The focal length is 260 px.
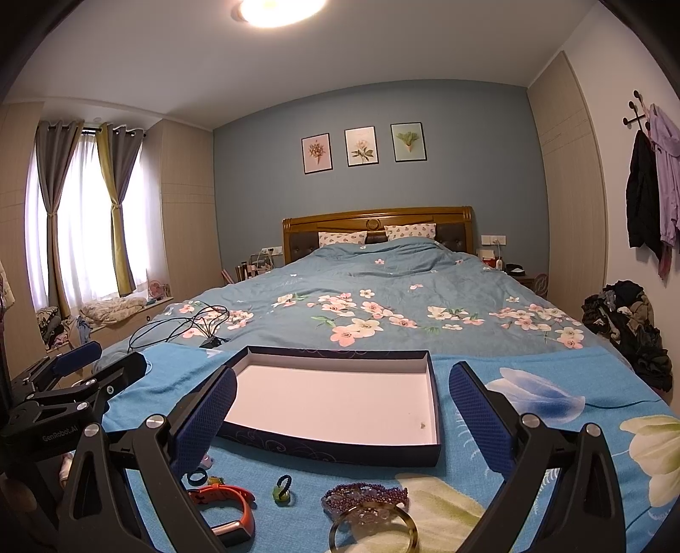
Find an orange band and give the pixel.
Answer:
[232,508]

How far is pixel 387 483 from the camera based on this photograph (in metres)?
0.183

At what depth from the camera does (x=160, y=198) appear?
196.0 centimetres

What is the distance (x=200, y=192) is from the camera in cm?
248.0

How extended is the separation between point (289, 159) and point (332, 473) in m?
2.737

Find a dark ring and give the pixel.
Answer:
[196, 476]

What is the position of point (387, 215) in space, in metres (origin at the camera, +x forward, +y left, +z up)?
(2.232, -0.408, 0.701)

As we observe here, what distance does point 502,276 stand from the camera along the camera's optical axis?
3.908 ft

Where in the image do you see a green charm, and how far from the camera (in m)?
[285, 495], 0.170 m

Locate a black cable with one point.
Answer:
(187, 326)

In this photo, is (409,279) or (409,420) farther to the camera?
(409,279)

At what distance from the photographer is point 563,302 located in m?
1.704

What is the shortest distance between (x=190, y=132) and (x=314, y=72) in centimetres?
152.5

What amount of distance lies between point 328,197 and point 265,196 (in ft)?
2.321

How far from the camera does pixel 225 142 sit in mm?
2512

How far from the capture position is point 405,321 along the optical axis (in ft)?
2.485

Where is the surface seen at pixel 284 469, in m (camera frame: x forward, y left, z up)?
(0.206, 0.055, -0.168)

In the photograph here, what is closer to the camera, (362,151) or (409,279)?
(409,279)

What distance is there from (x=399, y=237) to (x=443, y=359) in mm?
1824

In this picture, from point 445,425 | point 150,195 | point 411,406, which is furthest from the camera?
point 150,195

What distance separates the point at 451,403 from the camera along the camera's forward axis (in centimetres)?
27.8

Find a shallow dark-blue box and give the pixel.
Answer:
(331, 446)

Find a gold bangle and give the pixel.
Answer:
[373,531]
